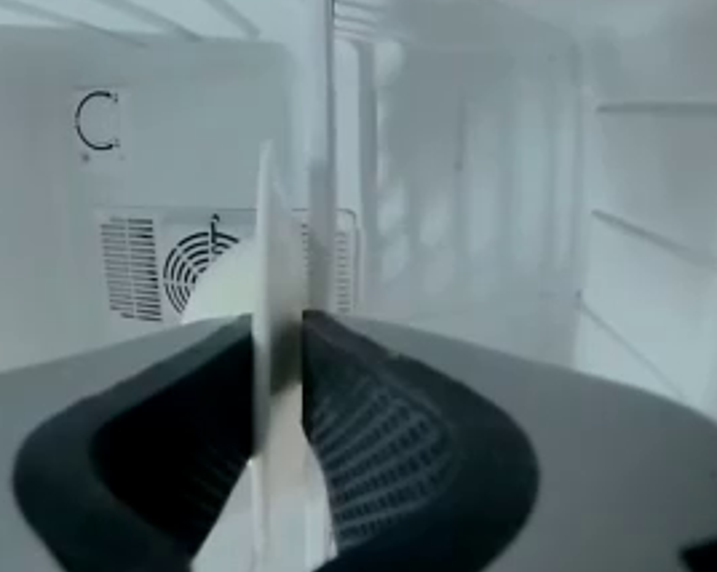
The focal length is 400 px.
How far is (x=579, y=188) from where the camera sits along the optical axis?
0.250 metres

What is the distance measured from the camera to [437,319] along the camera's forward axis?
1.013 ft

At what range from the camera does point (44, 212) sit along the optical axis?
0.803ft

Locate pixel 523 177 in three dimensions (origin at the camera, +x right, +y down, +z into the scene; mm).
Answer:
(111, -66, 262)

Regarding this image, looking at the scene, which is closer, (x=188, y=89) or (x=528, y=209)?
(x=188, y=89)

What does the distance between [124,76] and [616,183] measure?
1.052ft

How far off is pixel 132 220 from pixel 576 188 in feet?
1.011

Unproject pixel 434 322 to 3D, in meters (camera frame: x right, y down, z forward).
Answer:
(0.055, 0.027, 0.310)

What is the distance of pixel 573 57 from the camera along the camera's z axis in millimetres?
217

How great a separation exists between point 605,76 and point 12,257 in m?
0.390

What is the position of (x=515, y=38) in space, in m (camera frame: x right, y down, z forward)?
(0.101, -0.138, 0.208)

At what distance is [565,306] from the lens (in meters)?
0.295

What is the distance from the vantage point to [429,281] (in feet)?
0.972

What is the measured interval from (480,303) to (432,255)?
5.2 cm

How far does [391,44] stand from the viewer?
0.218 metres

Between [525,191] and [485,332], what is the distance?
107 millimetres

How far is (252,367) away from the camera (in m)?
0.109

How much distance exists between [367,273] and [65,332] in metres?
0.243

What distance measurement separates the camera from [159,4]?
0.120 m

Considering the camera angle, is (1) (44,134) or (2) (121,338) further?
(2) (121,338)
